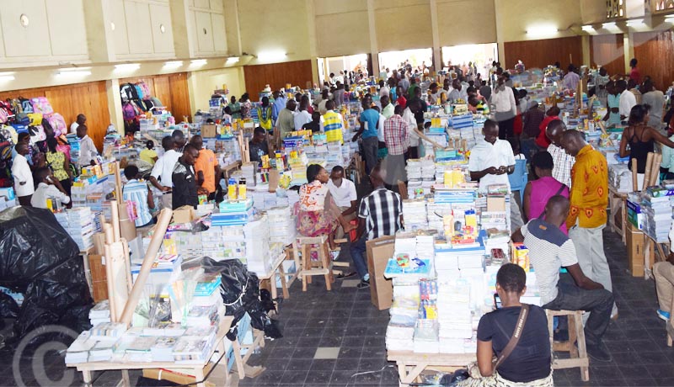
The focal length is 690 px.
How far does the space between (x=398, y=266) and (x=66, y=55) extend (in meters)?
13.6

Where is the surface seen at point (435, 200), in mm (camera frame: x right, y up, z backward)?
(1040, -76, -7285)

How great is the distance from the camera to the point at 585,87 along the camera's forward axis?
1861 cm

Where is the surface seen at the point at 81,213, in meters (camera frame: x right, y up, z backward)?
(-3.24, -0.25, -8.72)

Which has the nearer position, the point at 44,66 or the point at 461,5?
the point at 44,66

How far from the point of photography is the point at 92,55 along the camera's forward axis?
59.3 feet

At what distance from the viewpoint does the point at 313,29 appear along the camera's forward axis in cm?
2792

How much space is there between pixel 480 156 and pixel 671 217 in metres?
2.31

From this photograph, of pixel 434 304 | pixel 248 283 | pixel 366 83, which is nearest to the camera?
pixel 434 304

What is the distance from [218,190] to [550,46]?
1839cm

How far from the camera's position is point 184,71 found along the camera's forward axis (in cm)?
2292

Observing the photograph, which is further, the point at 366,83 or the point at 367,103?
the point at 366,83

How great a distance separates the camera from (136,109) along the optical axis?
19.9 meters

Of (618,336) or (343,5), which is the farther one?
(343,5)

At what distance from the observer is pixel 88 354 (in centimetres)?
571

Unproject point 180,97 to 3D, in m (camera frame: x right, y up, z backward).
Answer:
(-5.36, 3.31, -23.59)

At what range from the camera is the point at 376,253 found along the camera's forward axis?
25.7 ft

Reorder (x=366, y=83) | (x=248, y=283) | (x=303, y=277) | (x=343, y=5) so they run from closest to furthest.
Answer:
(x=248, y=283) → (x=303, y=277) → (x=366, y=83) → (x=343, y=5)

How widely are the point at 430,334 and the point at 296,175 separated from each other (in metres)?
5.78

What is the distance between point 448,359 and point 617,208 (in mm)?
5472

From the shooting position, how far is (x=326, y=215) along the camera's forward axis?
8.97m

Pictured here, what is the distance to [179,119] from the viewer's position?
77.5 feet

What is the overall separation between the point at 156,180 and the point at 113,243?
505 cm
